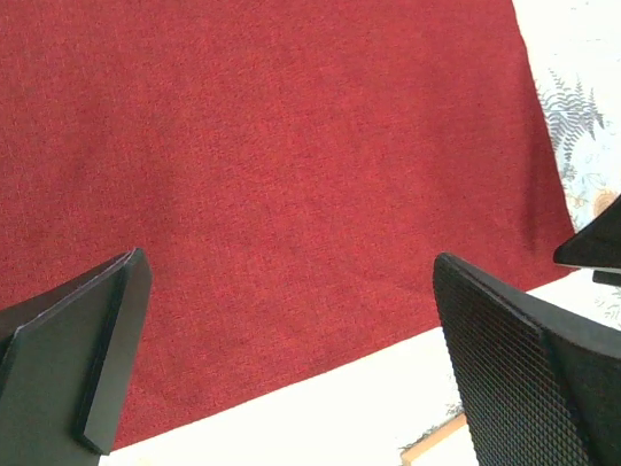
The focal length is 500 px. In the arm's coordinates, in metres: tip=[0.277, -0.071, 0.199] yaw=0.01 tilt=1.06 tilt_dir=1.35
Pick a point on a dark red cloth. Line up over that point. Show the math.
Dark red cloth: at (216, 90)
Where the gripper would land: (184, 263)
Gap right in the picture ≈ 0.018 m
Gap up in the picture ≈ 0.120 m
Picture right, in the arm's axes = (cos(yaw), sin(yaw)) = (cos(0.01), sin(0.01)) = (1.000, 0.010)
Picture up, in the arm's axes = (-sin(yaw), cos(yaw)) = (-0.010, 1.000)
Move = gap right · picture right + gap up · picture up = 0.018 · (1.000, 0.010) + 0.120 · (-0.010, 1.000) = (0.017, 0.120) m
Goal = tip + move = (0.277, -0.071) + (0.017, 0.120) = (0.294, 0.049) m
Length of the move = √(0.017² + 0.120²) = 0.121 m
Already lined up (within 0.02 m)? 0.121 ≥ 0.02, so no
